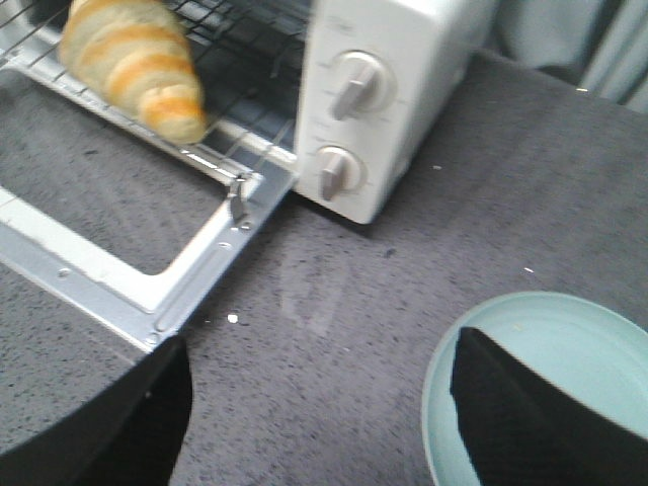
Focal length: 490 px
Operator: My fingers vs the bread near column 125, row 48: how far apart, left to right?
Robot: Approximately 126 mm left.
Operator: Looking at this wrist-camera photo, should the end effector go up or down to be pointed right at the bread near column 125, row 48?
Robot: Up.
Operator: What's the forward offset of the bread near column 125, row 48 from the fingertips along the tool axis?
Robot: Roughly 241 mm ahead of the tips.
